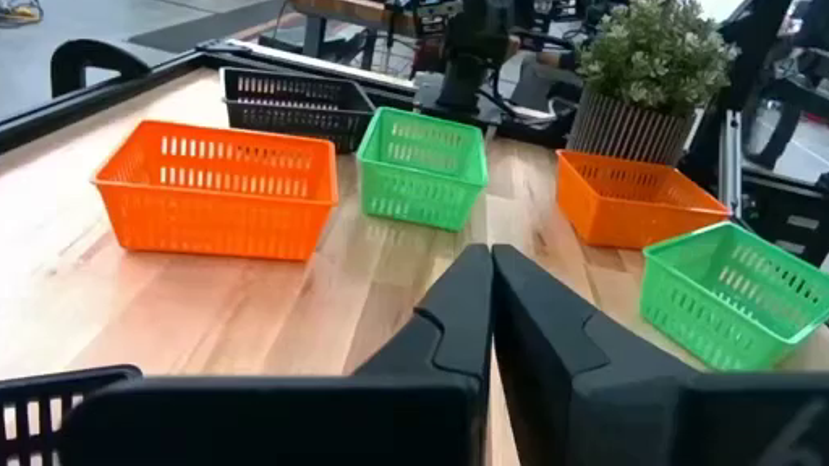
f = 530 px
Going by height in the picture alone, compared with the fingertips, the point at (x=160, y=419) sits lower.
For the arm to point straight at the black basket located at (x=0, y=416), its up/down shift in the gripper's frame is 0.101m down.
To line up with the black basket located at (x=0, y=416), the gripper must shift left.
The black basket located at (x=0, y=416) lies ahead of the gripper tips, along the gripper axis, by 0.062m.
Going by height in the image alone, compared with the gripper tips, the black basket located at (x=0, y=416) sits lower.
